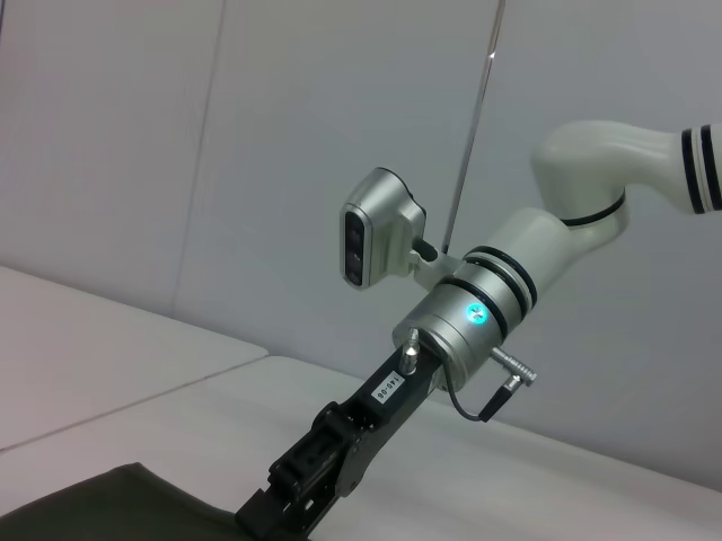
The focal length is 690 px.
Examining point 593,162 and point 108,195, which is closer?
point 593,162

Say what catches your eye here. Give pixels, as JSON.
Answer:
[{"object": "shirt", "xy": [102, 508]}]

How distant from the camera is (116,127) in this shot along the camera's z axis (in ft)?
3.333

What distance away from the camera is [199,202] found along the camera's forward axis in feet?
3.219

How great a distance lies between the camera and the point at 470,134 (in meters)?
0.843

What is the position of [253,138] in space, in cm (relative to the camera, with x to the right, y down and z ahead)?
(-13.7, -18.9, 94.6)

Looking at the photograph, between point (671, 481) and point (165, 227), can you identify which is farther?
point (165, 227)

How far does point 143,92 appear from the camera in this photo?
39.25 inches

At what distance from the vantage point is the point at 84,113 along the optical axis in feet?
3.383

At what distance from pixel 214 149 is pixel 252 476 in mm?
544

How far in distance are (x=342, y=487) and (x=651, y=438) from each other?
0.511m

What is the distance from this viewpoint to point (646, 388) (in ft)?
2.627

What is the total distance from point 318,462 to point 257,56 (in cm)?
67.4

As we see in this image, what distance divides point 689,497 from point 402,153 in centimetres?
50.8

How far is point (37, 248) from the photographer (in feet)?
3.517

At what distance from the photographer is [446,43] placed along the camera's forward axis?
846 millimetres

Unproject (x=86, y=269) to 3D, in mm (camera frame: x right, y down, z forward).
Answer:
(-403, -8, 1047)
